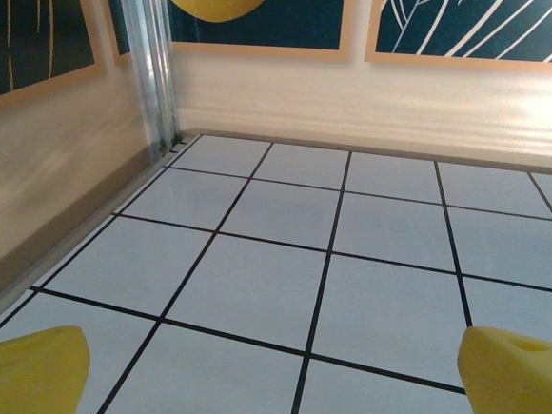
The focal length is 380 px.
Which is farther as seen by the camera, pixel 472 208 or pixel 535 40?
pixel 535 40

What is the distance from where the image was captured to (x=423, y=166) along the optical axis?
441 millimetres

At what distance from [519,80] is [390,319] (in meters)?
0.328

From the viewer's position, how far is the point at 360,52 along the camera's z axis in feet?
1.446

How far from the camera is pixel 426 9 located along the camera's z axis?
40.4 cm

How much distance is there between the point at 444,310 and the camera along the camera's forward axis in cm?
26.0

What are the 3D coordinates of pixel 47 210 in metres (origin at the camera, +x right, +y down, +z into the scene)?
(-0.228, 0.004, 0.367)

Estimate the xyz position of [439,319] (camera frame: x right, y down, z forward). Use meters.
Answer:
(0.109, 0.075, 0.253)

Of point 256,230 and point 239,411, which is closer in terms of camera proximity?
point 239,411

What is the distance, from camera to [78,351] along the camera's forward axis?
8.9 centimetres

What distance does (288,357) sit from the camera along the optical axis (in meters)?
0.227

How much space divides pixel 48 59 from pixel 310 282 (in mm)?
319

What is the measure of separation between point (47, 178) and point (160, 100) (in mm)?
197

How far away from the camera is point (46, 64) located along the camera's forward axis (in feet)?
1.140

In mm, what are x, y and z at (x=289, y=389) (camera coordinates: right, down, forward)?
(8, 102, 209)

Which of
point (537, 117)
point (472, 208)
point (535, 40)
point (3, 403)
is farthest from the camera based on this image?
point (537, 117)

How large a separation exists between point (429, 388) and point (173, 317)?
162mm

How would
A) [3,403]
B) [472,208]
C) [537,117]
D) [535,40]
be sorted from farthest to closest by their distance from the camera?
1. [537,117]
2. [535,40]
3. [472,208]
4. [3,403]

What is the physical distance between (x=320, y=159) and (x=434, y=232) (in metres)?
0.167

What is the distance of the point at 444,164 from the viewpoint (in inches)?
17.58

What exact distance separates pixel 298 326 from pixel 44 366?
0.611 ft

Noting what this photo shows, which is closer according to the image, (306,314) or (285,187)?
(306,314)

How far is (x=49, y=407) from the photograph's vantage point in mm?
78
